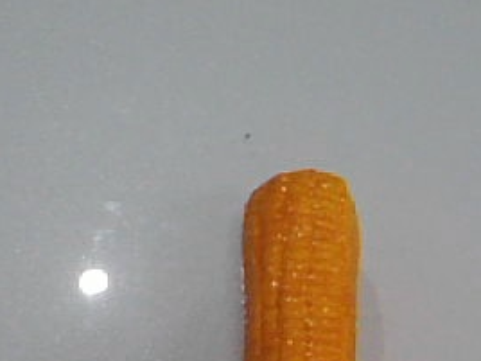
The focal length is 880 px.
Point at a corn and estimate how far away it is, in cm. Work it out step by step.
Location: (300, 232)
Edges: (244, 355), (354, 355)
Size in pixels = 354 − 244 = 110 px
Actual size ≈ 3.7 cm
Depth = focal length × actual size ÷ size in pixels = 880 × 3.7 ÷ 110 = 29.6 cm
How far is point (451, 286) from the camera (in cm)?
35.5
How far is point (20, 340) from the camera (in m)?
0.338
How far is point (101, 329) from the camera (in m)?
0.341
